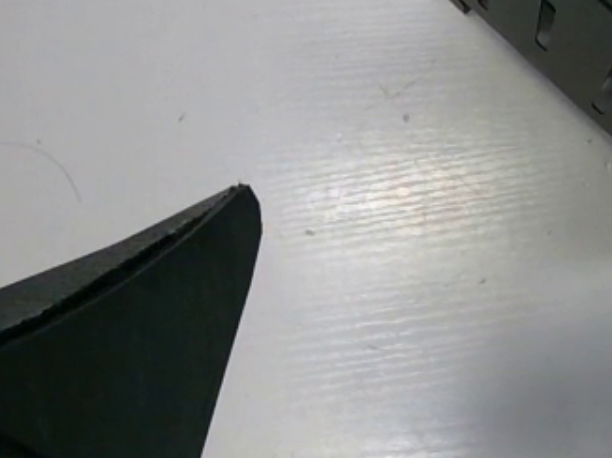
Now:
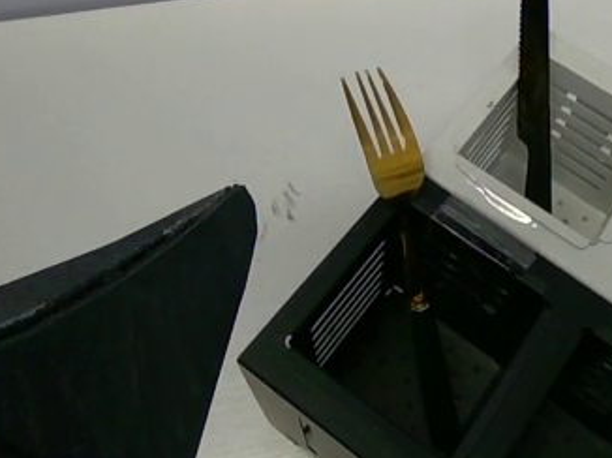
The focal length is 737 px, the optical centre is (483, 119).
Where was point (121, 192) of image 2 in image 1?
out of view
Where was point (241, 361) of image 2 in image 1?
out of view
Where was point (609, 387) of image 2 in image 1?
out of view
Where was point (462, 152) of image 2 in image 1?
out of view
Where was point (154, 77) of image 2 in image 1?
out of view
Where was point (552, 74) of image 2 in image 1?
out of view
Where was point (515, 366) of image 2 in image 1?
out of view
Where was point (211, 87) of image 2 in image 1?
out of view
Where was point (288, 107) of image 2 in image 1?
out of view
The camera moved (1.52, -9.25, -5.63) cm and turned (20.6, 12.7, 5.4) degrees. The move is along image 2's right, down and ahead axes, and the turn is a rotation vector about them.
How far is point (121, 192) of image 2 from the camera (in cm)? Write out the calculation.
Match in image 1: out of view, so can't triangulate
Estimated depth ≈ 43.1 cm
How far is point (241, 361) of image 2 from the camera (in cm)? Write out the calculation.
Match in image 1: out of view, so can't triangulate
Estimated depth ≈ 27.4 cm
